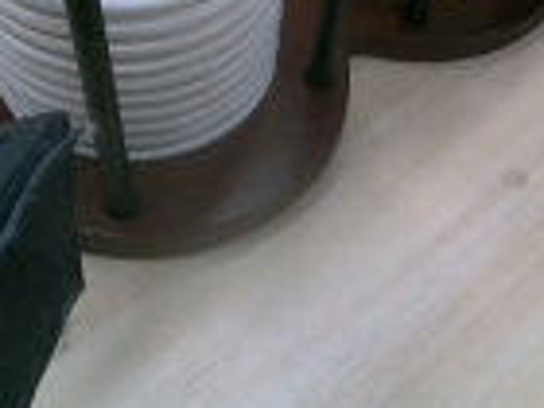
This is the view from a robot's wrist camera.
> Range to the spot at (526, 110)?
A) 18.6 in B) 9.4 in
B) 9.4 in
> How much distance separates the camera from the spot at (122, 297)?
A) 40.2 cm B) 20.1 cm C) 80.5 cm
B) 20.1 cm
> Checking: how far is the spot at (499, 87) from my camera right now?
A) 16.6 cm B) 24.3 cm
B) 24.3 cm
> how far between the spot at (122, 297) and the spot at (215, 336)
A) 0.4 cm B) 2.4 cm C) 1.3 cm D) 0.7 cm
B) 2.4 cm
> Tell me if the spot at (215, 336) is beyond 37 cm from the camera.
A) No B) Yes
A) No
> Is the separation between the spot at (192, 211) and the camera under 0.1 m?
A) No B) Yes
A) No
